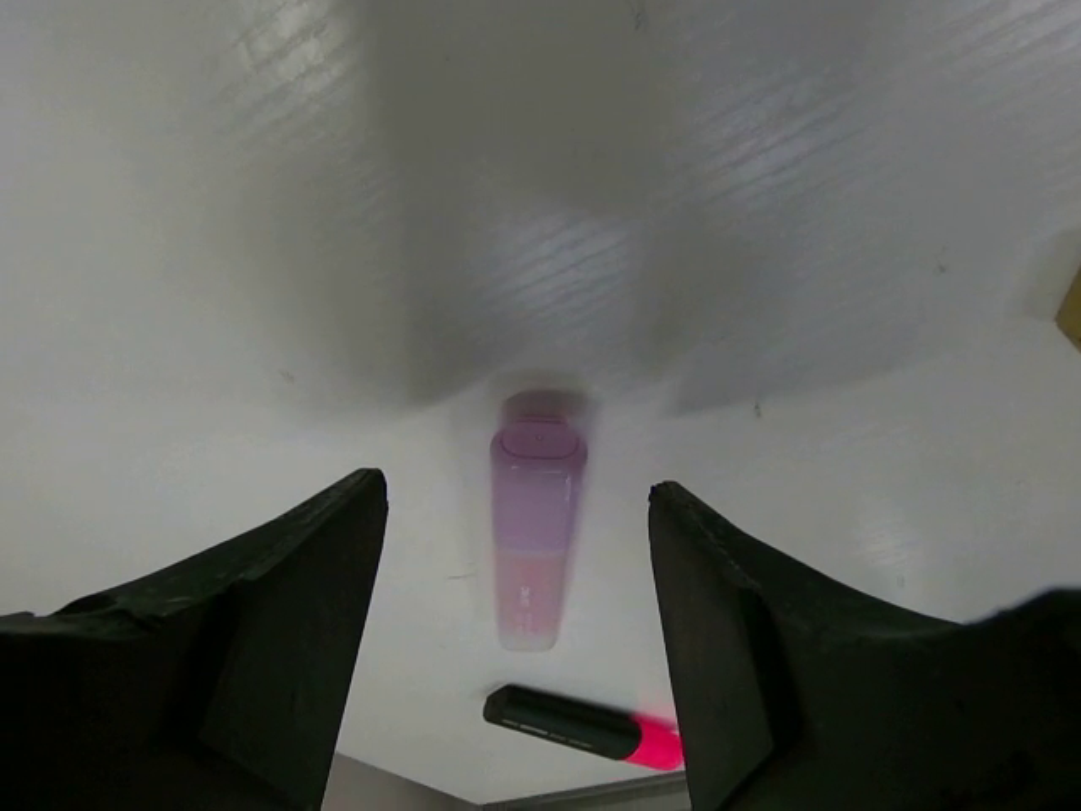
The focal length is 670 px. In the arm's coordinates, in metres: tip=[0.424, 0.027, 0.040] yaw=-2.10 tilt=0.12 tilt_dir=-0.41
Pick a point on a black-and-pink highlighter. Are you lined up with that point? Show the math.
Black-and-pink highlighter: at (583, 727)
Spot straight below the gripper: (517, 429)
Offset right in the picture ≈ 0.026 m
Offset up in the picture ≈ -0.203 m
Picture right, in the arm's axes = (cos(yaw), sin(yaw)) = (cos(-2.10), sin(-2.10)) = (-0.505, -0.863)
Picture up, in the arm's axes = (-sin(yaw), cos(yaw)) = (0.863, -0.505)
Move = offset right * picture right + offset up * picture up = 0.026 * (-0.505, -0.863) + (-0.203) * (0.863, -0.505) = (-0.188, 0.080) m
Goal = tip + move = (0.424, 0.027) + (-0.188, 0.080) = (0.236, 0.107) m
Distance to move = sqrt((-0.188)^2 + 0.080^2) = 0.204 m
Lined up (within 0.02 m)? 0.204 >= 0.02, so no
